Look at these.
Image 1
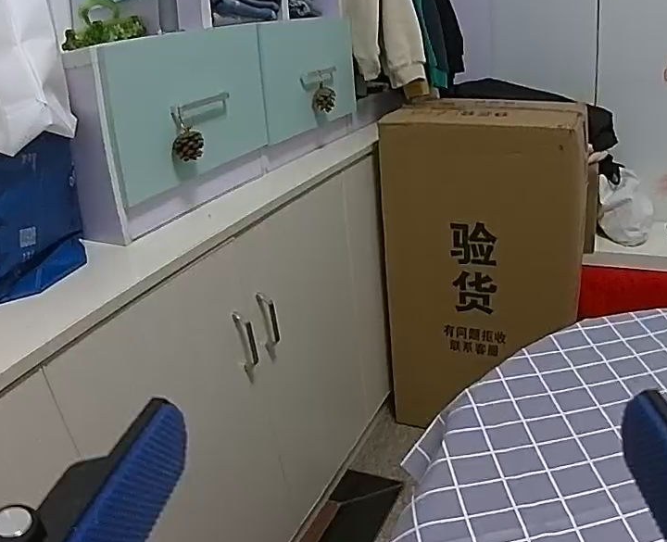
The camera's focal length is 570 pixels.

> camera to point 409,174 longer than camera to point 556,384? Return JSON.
{"estimate": true}
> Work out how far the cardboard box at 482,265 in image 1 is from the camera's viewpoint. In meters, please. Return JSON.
{"estimate_m": 1.25}
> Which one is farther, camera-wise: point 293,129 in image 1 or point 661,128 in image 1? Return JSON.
{"estimate": "point 661,128 in image 1"}
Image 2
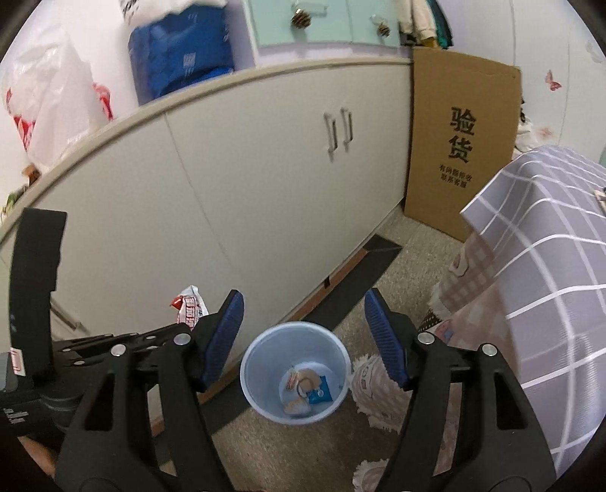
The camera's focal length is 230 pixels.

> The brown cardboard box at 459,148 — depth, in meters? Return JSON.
{"estimate_m": 0.74}
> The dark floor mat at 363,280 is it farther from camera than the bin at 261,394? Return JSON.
{"estimate": true}
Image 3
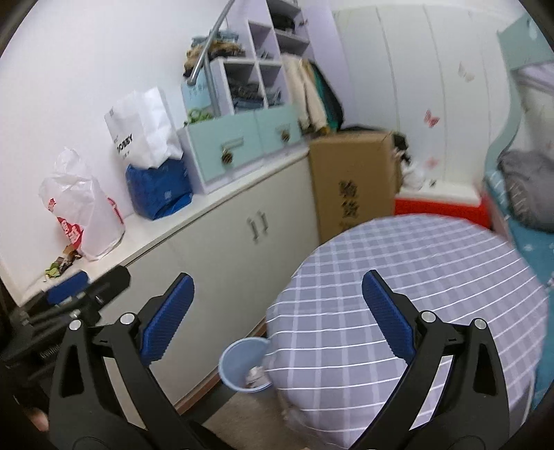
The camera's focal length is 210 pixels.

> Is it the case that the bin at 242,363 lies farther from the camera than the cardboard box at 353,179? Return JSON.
{"estimate": false}
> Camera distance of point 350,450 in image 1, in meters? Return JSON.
{"estimate_m": 1.37}
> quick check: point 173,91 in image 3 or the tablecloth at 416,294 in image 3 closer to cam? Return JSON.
{"estimate": "tablecloth at 416,294 in image 3"}
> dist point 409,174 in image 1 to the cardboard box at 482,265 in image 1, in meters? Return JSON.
{"estimate_m": 0.27}
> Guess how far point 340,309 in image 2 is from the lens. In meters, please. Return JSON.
{"estimate_m": 0.82}
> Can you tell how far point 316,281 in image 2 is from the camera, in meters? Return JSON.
{"estimate_m": 0.81}
